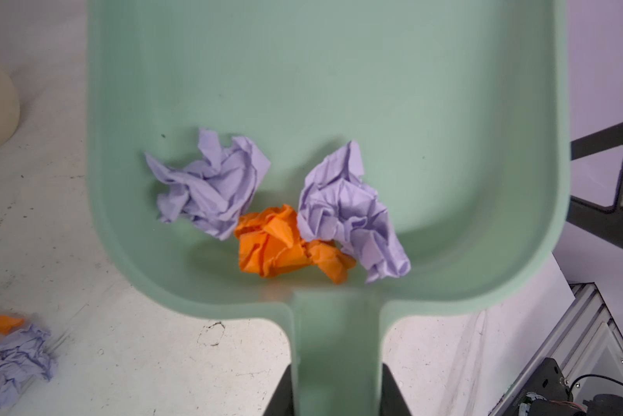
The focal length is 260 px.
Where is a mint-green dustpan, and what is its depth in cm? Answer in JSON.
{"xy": [336, 80], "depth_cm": 9.8}
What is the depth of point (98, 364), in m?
0.216
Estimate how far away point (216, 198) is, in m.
0.098
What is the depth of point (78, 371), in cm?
21.1
